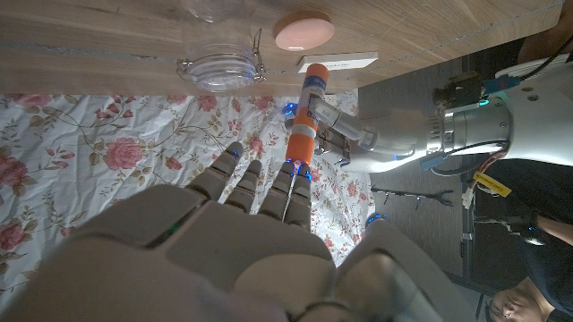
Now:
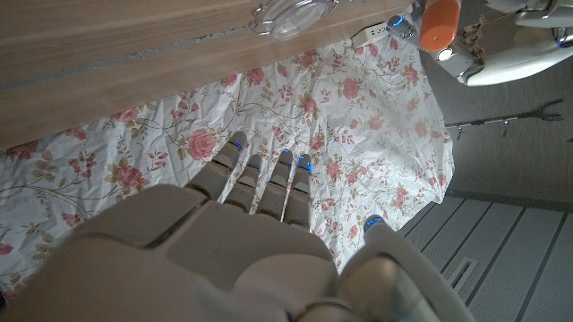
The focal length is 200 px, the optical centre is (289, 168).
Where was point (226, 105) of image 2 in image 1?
[166, 122]
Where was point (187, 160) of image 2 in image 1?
[99, 167]
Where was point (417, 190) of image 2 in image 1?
[342, 243]
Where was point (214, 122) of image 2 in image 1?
[147, 135]
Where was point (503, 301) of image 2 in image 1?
out of view
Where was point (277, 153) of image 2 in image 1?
hidden
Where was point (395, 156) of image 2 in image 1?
[326, 209]
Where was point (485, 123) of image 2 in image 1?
[405, 196]
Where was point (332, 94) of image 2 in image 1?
[279, 140]
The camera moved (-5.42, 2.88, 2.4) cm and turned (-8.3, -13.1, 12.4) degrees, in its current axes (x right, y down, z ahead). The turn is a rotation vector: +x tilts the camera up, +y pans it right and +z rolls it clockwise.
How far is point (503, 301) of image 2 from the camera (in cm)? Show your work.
In image 1: out of view, so can't triangulate
Depth ≈ 119.9 cm
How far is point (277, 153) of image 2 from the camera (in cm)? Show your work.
In image 1: hidden, so can't triangulate
Depth ≈ 67.9 cm
